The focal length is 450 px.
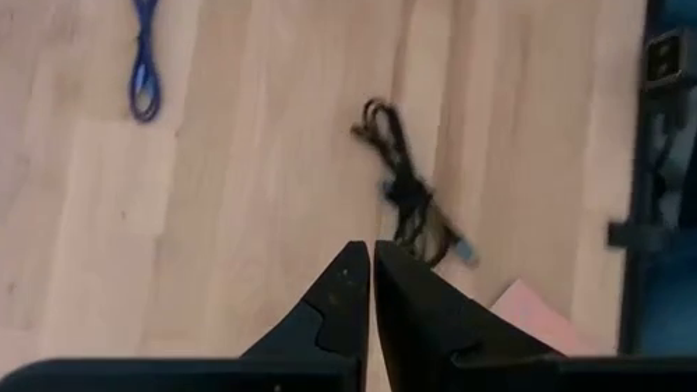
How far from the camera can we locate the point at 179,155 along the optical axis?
0.398 m

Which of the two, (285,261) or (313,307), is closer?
(313,307)

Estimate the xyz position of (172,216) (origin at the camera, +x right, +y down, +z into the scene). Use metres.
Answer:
(-0.156, 0.018, 0.395)

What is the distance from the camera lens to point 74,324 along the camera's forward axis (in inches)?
15.08

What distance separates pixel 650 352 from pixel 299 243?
14.46 inches

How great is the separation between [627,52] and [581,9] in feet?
0.197

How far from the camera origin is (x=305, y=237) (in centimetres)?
40.2

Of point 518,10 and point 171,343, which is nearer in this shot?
point 171,343

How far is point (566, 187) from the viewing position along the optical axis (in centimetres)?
42.1

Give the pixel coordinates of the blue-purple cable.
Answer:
[141,39]

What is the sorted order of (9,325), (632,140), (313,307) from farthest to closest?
(632,140)
(9,325)
(313,307)

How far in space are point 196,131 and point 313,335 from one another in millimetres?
372

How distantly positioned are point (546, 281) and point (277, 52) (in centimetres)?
32.1

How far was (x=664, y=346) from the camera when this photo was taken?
19.02 inches

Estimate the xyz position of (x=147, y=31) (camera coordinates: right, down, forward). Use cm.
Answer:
(-18.3, -15.0, 39.8)

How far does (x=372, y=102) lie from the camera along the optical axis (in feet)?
1.354

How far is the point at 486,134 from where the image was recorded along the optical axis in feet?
1.373

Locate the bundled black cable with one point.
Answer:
[409,197]

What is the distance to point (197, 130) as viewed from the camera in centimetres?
40.0
